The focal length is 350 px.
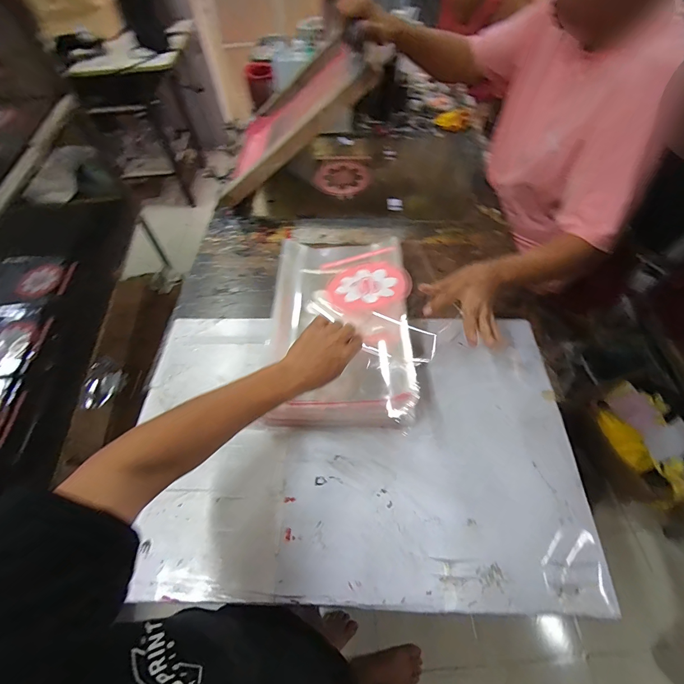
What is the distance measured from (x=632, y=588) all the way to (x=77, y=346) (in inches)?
79.05

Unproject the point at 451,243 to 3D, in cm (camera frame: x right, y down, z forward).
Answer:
(25.7, -23.3, 81.8)

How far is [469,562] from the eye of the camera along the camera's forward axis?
1.528 ft

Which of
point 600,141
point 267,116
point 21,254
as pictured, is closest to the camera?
point 600,141

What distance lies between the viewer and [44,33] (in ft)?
5.58

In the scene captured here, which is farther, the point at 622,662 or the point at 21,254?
the point at 21,254

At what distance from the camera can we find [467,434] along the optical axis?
0.56m

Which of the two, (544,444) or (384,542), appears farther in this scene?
(544,444)

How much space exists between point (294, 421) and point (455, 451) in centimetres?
26.0

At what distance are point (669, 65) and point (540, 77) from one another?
0.33m

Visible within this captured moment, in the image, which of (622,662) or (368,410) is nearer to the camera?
(368,410)

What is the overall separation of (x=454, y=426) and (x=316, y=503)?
0.822ft

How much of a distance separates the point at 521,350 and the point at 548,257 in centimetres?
17.4

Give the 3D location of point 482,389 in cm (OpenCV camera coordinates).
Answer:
(24.7, 8.3, 61.2)

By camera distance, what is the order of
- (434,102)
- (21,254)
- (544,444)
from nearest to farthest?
(544,444), (434,102), (21,254)

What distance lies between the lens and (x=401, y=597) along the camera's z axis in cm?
44.8

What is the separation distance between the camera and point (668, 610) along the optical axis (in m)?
1.09

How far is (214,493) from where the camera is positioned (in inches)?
20.75

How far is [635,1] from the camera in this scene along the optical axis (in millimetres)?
609

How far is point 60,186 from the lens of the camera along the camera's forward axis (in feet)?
6.73

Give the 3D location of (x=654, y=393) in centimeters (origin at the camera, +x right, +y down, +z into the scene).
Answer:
(116.8, 19.4, 129.8)

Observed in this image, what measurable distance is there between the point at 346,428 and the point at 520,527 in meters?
0.28

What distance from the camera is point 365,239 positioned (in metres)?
0.83
